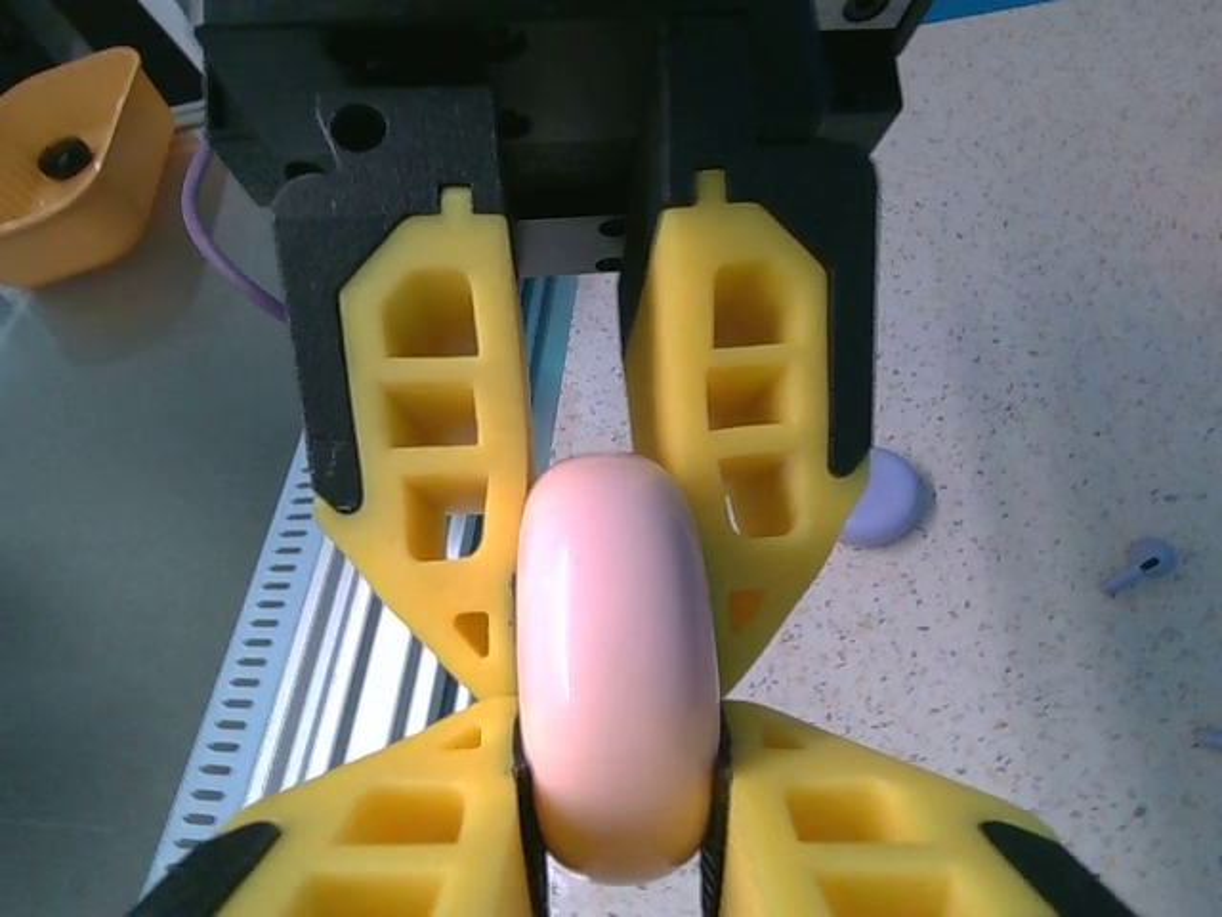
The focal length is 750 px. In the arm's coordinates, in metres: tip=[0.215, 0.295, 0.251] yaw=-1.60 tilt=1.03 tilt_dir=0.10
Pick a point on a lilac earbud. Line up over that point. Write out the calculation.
Lilac earbud: pixel (1142, 560)
Going straight down, the gripper lands at: (624, 744)
Error right in the image: about 0.170 m
Error up in the image: about 0.108 m
Image right, in the arm's axes = (cos(yaw), sin(yaw)) = (cos(-1.60), sin(-1.60)) = (-0.029, -1.000)
Image up, in the arm's axes = (-sin(yaw), cos(yaw)) = (1.000, -0.029)
Move = error right * image right + error up * image up = 0.170 * (-0.029, -1.000) + 0.108 * (1.000, -0.029) = (0.103, -0.173) m
Target = tip + move = (0.215, 0.295) + (0.103, -0.173) = (0.318, 0.122) m
Length of the move = sqrt(0.103^2 + (-0.173)^2) = 0.201 m
Lined up to begin with (within 0.02 m)? 0.201 >= 0.02, so no
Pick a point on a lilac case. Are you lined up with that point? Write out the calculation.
Lilac case: pixel (883, 501)
Going straight down, the gripper lands at: (624, 744)
Error right in the image: about 0.073 m
Error up in the image: about 0.147 m
Image right, in the arm's axes = (cos(yaw), sin(yaw)) = (cos(-1.60), sin(-1.60)) = (-0.029, -1.000)
Image up, in the arm's axes = (-sin(yaw), cos(yaw)) = (1.000, -0.029)
Move = error right * image right + error up * image up = 0.073 * (-0.029, -1.000) + 0.147 * (1.000, -0.029) = (0.145, -0.077) m
Target = tip + move = (0.215, 0.295) + (0.145, -0.077) = (0.360, 0.218) m
Length of the move = sqrt(0.145^2 + (-0.077)^2) = 0.164 m
Lined up (within 0.02 m)? 0.164 >= 0.02, so no
